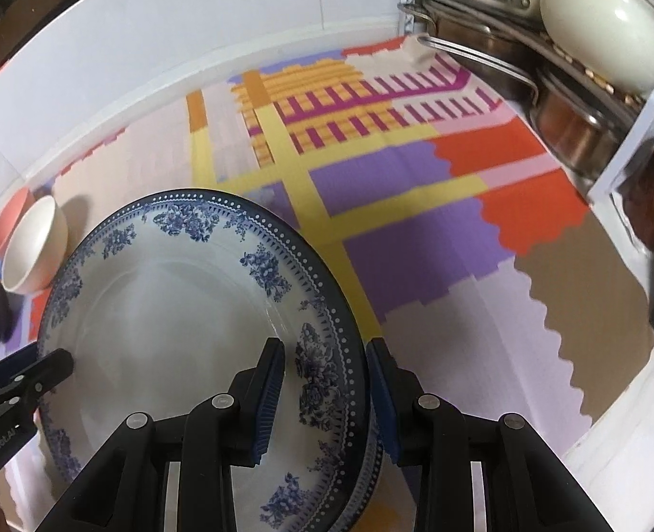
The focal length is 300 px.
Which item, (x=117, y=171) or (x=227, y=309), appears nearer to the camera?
(x=227, y=309)

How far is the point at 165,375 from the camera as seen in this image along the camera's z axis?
0.131 m

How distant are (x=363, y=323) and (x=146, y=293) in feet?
0.460

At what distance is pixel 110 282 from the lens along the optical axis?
0.473ft

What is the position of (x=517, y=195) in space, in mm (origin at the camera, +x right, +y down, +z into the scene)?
(185, -68, 236)

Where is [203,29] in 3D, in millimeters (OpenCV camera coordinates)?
(-169, -326, 282)

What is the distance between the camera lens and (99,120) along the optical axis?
308mm

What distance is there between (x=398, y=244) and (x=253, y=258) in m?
0.128

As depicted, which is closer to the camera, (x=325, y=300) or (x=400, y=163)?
(x=325, y=300)

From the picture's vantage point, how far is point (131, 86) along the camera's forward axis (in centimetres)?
30.1

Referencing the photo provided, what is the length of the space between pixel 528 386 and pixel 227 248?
8.56 inches

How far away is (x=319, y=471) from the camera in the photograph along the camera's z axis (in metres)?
0.098

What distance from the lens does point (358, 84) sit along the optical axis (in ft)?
1.082

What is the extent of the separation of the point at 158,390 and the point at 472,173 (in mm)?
304

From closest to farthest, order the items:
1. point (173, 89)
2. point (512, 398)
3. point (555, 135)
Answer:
point (512, 398), point (555, 135), point (173, 89)

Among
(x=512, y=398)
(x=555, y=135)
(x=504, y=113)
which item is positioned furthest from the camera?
(x=504, y=113)

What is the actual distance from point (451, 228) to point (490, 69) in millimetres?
252

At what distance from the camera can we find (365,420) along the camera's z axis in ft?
0.323

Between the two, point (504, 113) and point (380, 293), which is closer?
point (380, 293)

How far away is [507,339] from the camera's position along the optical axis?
182mm

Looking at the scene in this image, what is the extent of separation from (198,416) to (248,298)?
7.1 centimetres

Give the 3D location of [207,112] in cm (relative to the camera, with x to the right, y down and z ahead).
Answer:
(-15.7, -20.2, 32.7)

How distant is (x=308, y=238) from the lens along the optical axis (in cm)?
23.1
